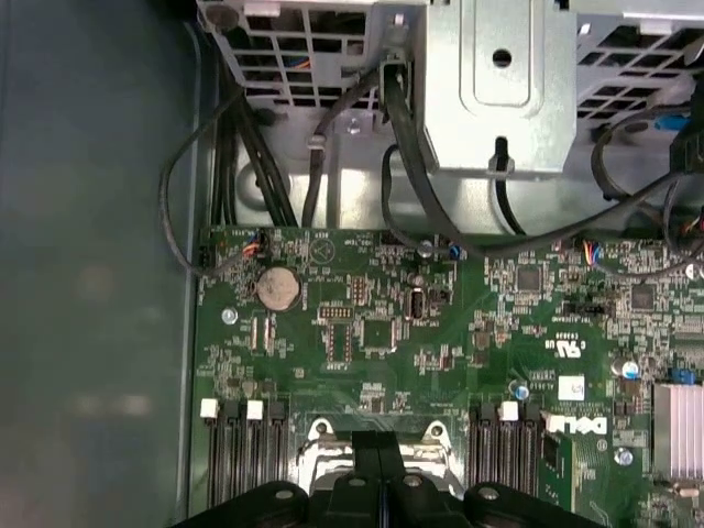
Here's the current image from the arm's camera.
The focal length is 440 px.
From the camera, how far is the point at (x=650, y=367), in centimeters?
21.4 cm.

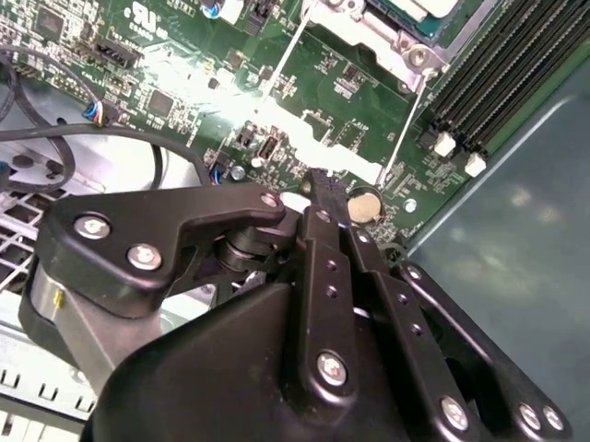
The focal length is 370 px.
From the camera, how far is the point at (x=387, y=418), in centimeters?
6.7 cm.

